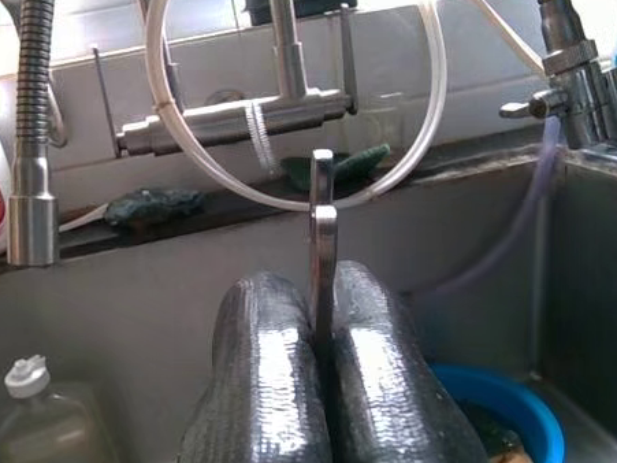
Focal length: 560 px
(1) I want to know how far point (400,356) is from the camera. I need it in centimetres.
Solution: 6.9
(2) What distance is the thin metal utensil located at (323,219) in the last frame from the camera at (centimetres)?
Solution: 7.3
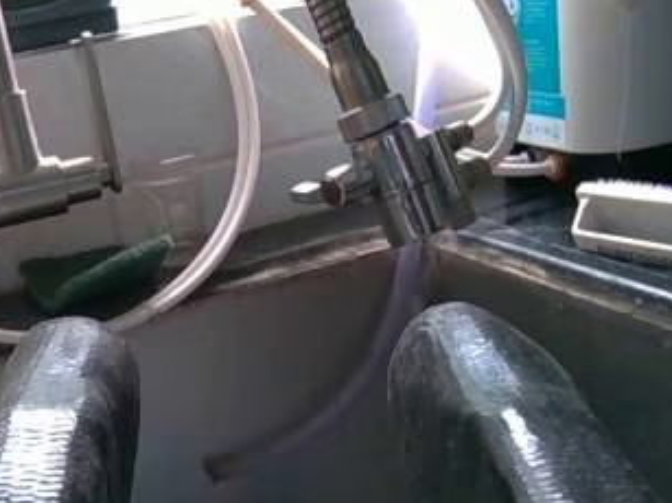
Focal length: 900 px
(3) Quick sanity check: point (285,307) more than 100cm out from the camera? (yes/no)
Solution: no
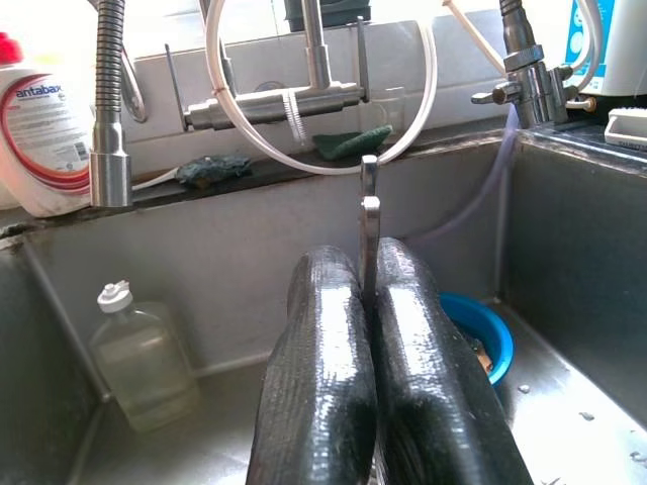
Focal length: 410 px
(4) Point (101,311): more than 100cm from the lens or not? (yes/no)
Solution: no
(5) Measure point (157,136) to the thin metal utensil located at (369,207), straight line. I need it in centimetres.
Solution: 40.6
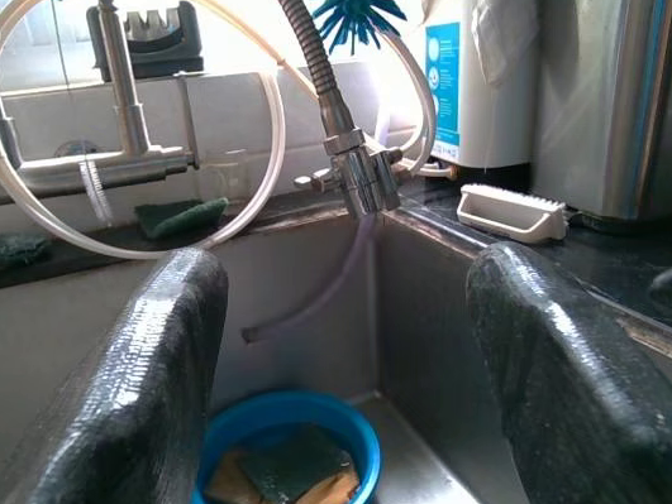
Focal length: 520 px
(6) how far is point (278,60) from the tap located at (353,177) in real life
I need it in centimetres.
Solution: 15.6
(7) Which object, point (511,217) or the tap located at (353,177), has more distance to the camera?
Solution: point (511,217)
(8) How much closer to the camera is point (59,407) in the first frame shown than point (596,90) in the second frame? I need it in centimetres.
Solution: 6.0
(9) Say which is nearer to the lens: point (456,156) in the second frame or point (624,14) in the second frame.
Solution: point (456,156) in the second frame
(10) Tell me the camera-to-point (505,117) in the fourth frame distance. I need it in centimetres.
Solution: 39.5
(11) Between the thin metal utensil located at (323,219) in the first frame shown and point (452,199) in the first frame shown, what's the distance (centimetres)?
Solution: 39.5
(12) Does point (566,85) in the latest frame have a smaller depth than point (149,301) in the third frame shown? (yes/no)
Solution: yes
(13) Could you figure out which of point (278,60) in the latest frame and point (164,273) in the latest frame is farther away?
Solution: point (278,60) in the latest frame
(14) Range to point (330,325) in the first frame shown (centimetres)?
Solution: 7.6
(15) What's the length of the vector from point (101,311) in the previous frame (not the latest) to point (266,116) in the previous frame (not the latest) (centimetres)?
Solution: 26.2
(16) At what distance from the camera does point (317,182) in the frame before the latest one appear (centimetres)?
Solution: 41.2
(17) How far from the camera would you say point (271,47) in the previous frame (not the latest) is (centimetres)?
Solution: 41.2
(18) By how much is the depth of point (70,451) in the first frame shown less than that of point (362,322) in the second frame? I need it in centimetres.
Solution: 11.4
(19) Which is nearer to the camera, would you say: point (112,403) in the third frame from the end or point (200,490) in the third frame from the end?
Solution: point (112,403) in the third frame from the end
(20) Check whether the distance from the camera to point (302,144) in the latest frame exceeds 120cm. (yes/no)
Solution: no
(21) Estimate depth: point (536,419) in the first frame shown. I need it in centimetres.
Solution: 41.2
